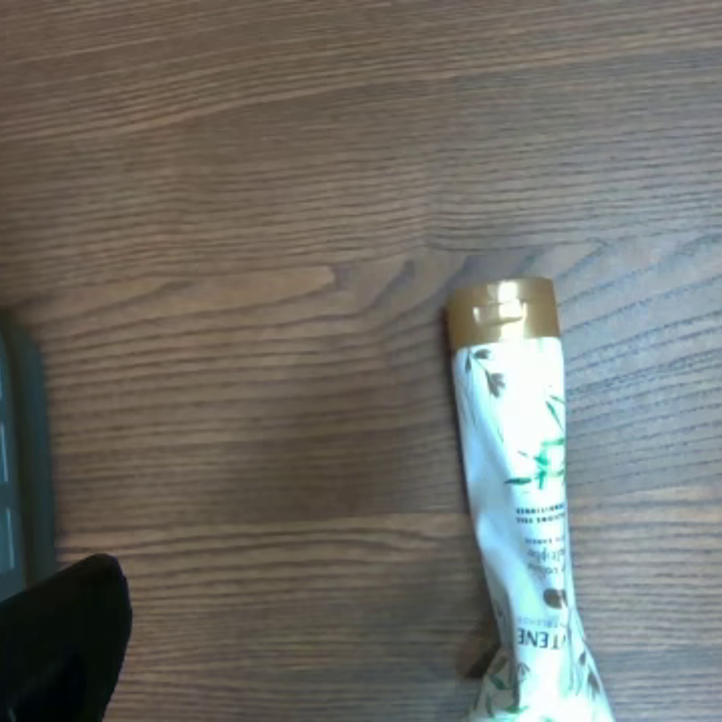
### Q: how far are the fingertips from the tube? No need to be exact.
18 centimetres

